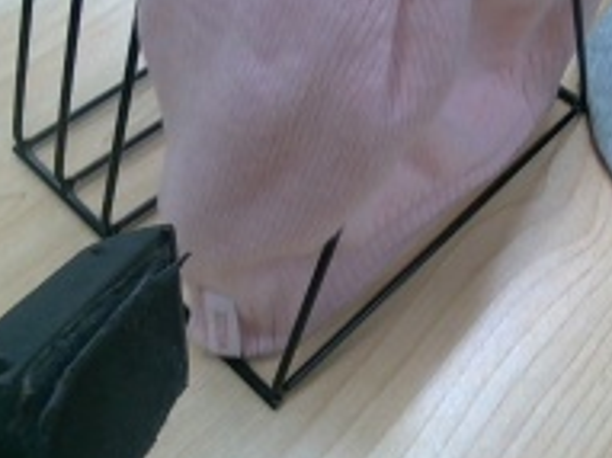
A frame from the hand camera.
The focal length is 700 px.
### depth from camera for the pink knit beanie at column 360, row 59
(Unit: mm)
about 136 mm

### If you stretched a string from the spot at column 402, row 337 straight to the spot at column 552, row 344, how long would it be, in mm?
about 54 mm

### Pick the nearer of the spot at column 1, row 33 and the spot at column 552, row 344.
the spot at column 552, row 344

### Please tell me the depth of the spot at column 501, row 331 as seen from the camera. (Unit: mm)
about 245 mm

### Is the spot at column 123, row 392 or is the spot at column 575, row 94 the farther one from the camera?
the spot at column 575, row 94

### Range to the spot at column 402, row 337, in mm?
about 247 mm

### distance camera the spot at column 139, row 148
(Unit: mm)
about 305 mm

